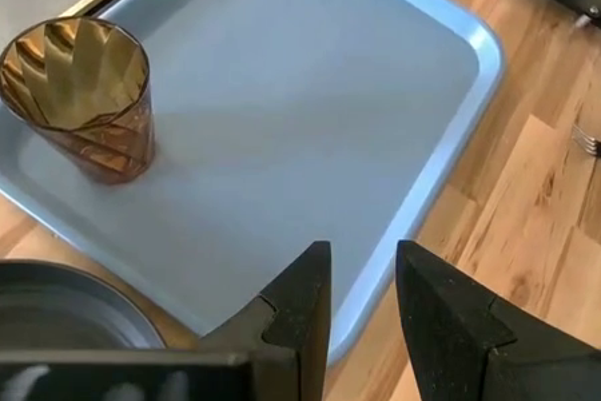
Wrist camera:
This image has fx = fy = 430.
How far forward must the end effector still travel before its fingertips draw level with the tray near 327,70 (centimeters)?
37.6 centimeters
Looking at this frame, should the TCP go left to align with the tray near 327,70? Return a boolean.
True
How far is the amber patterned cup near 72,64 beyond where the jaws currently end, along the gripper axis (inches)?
8.6 inches
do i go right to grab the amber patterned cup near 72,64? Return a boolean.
False
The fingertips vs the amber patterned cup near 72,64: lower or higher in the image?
Lower
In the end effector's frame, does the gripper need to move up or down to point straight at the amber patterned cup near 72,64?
Up
